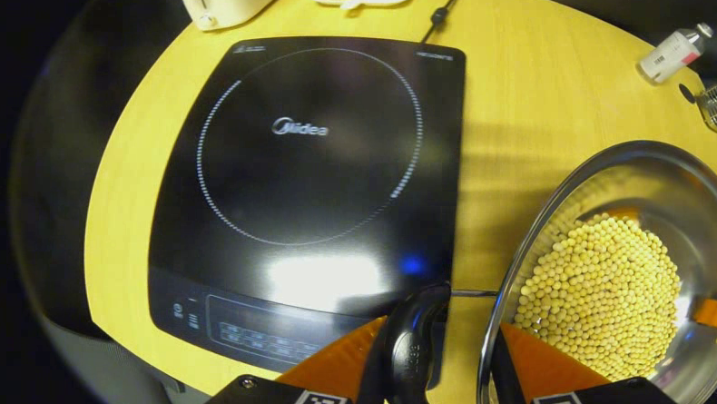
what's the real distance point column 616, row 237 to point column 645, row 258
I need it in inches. Close to 1.5 inches.
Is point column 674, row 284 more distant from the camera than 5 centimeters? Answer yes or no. yes
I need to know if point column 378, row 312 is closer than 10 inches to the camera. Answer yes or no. yes
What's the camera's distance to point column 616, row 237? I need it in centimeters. Looks like 14.7 centimeters.
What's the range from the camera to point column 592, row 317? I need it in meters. I'd say 0.133 meters.
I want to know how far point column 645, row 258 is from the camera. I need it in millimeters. It's about 136 millimeters away.
